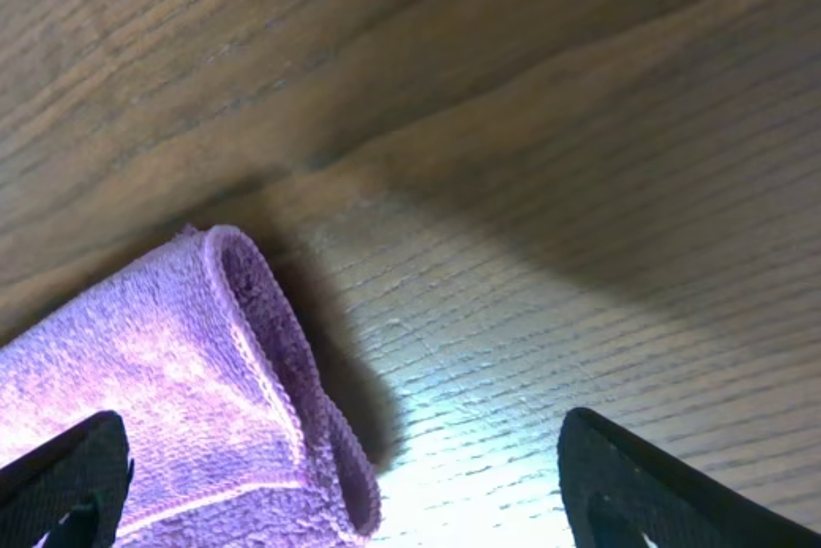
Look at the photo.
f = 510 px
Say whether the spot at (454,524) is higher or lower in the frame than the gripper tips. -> lower
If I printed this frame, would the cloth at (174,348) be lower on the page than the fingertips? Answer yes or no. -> no
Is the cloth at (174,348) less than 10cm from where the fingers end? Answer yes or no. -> yes
